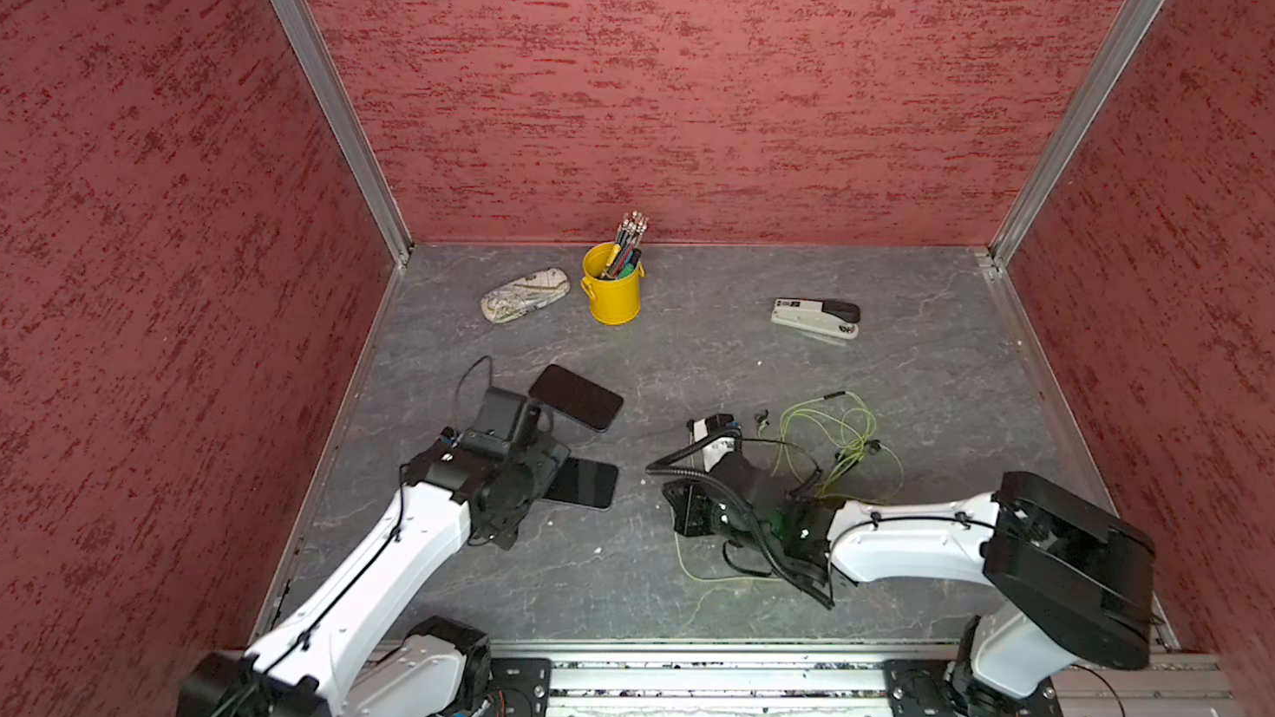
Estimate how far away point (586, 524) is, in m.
0.895
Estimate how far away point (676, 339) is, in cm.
110.3
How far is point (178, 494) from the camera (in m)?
0.712
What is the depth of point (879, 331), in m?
1.112
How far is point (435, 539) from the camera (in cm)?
52.9
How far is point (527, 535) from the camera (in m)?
0.883
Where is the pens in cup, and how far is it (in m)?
(623, 258), 1.049 m
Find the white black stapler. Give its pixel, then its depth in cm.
(825, 317), 108.8 cm
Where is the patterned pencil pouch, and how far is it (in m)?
(533, 290), 1.126 m
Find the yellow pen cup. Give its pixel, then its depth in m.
(613, 302), 1.086 m
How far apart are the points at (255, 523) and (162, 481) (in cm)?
18.9
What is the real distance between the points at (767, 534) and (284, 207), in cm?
80.4
